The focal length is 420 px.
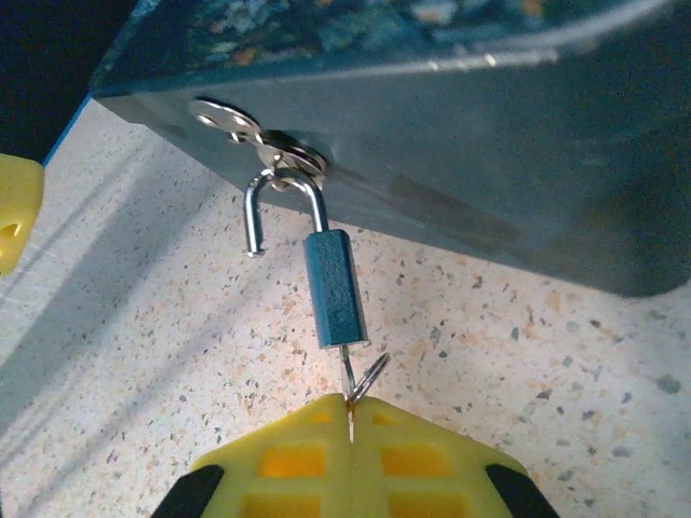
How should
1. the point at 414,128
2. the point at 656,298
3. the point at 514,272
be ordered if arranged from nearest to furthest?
the point at 414,128 → the point at 656,298 → the point at 514,272

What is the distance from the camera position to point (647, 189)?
54 millimetres

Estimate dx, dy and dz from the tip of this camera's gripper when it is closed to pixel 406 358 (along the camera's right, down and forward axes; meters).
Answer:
(0.015, -0.008, 0.024)

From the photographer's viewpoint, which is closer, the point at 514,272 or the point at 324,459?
the point at 324,459

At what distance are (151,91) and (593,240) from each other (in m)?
0.104

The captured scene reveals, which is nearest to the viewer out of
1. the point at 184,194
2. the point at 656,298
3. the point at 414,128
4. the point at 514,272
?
the point at 414,128

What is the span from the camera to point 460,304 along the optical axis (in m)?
0.115

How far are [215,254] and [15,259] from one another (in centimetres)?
7.6

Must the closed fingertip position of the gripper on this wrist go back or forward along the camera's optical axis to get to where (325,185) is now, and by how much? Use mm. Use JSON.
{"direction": "forward", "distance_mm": 23}

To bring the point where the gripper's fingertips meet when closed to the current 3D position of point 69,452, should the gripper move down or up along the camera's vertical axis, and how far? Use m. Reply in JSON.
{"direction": "down", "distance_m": 0.055}

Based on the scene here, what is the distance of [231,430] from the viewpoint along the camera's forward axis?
14.4 cm

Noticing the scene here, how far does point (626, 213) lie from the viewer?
6.0cm

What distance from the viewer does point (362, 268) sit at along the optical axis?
140 mm

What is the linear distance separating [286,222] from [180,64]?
84mm

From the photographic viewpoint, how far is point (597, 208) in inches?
2.44

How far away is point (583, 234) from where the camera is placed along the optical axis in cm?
7.2

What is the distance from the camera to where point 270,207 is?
184mm

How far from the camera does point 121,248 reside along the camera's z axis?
258mm

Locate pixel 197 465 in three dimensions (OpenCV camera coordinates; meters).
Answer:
(-0.023, 0.031, 0.064)

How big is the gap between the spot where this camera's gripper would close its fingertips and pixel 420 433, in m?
0.023

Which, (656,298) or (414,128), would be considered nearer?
(414,128)

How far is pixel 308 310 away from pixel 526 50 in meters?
0.116

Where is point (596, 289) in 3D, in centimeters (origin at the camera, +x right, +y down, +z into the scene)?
(5.7, 0.6, 9.7)

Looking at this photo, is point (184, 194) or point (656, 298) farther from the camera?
point (184, 194)

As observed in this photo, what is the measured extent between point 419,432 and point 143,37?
134 mm

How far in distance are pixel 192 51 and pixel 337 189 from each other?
4.7cm

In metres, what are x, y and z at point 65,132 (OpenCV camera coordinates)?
(-0.356, -0.166, 0.528)
